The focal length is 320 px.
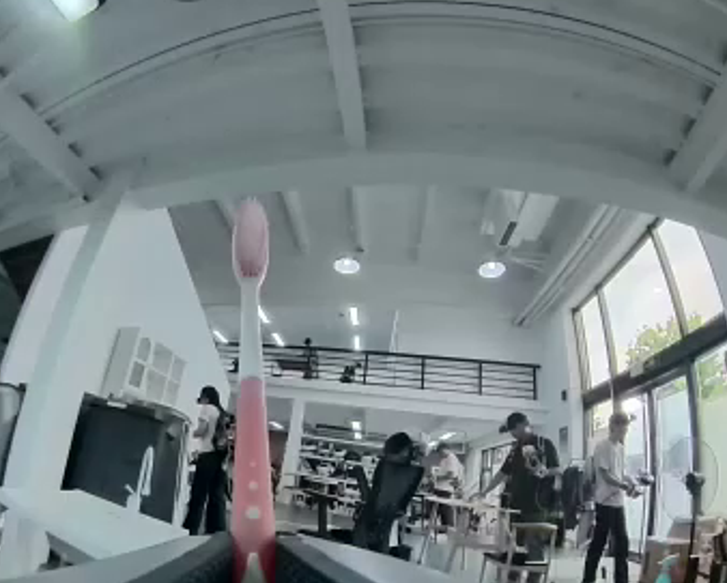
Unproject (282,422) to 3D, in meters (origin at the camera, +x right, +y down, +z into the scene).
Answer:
(-1.715, 2.919, 6.690)

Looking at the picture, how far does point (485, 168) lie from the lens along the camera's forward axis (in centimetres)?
172.7

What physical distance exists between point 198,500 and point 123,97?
3.15 meters

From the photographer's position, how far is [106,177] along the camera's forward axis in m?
1.87

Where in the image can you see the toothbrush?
[250, 437]

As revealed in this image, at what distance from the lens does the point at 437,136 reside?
1.75 meters

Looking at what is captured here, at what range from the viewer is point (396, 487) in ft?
5.57

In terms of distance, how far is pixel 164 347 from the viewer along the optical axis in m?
3.02

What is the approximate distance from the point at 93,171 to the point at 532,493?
12.980ft

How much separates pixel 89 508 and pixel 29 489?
432 millimetres

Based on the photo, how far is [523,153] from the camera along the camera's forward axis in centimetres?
168.9

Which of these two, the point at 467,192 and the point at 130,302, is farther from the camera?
the point at 467,192

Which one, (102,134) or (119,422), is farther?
(102,134)

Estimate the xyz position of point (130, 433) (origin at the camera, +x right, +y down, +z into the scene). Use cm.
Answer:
(-123.1, 73.4, 131.3)

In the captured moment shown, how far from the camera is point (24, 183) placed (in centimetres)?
175.6

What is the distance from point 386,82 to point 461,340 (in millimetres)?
6766

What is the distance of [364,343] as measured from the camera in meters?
7.86
